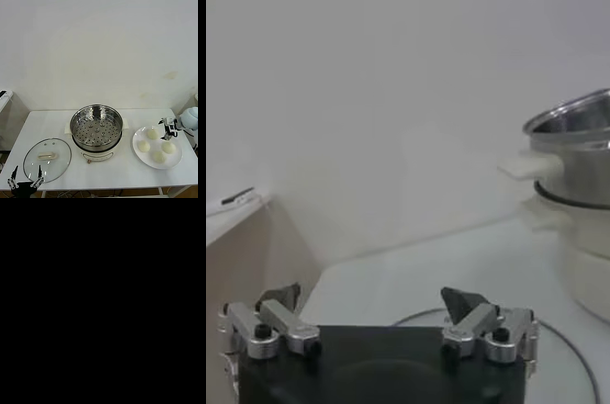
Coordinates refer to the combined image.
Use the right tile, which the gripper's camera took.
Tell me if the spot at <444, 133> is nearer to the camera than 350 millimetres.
No.
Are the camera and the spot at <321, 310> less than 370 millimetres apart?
No.
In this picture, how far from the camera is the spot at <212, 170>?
Approximately 782 millimetres.
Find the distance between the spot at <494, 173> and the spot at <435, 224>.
Best guess: 158 millimetres.
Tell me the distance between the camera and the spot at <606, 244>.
Roughly 381 millimetres from the viewpoint.
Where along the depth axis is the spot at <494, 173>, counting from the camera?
It's about 751 millimetres away.
